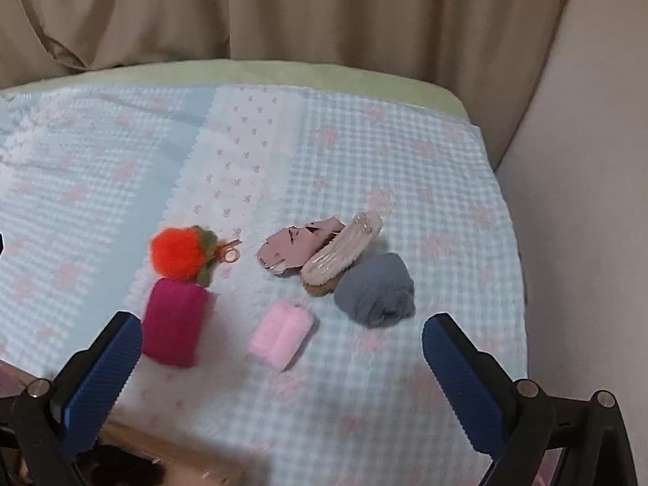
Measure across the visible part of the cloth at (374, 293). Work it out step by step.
Physical size ≈ 8.2 cm
Opposite edges: (342, 310), (410, 276)
Size in the image = √((410 - 342)² + (310 - 276)²) = 76 px
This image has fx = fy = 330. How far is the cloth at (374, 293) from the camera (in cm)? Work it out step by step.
Depth = focal length · physical size / size in the image = 330 · 8.2 / 76 = 35.6 cm
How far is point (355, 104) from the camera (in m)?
0.593
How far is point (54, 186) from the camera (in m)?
0.514
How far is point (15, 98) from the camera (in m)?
0.760
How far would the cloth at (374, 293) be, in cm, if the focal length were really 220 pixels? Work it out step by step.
Depth = focal length · physical size / size in the image = 220 · 8.2 / 76 = 23.7 cm
